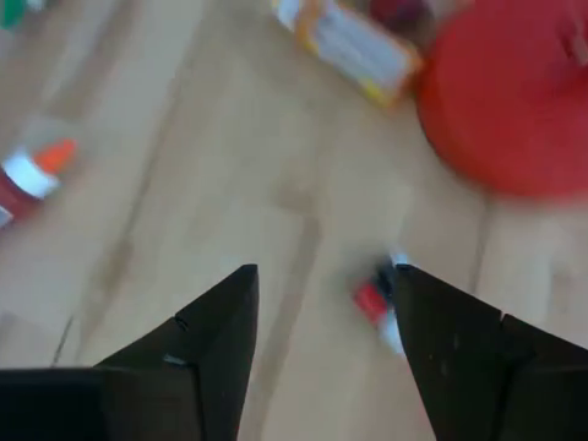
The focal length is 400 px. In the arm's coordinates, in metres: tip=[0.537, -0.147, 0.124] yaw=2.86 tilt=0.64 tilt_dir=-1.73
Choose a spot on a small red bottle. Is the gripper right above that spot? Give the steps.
Small red bottle: at (379, 300)
Spot straight below the gripper: (334, 310)
Offset right in the picture: about 0.024 m
Offset up in the picture: about 0.005 m
Picture right, in the arm's axes = (cos(yaw), sin(yaw)) = (cos(2.86), sin(2.86)) = (-0.961, 0.278)
Picture up, in the arm's axes = (-sin(yaw), cos(yaw)) = (-0.278, -0.961)
Move = offset right * picture right + offset up * picture up = 0.024 * (-0.961, 0.278) + 0.005 * (-0.278, -0.961) = (-0.024, 0.002) m
New position = tip + move = (0.537, -0.147) + (-0.024, 0.002) = (0.513, -0.145) m
Length of the move = sqrt((-0.024)^2 + 0.002^2) = 0.024 m
Lined up (within 0.02 m)? 0.024 >= 0.02, so no
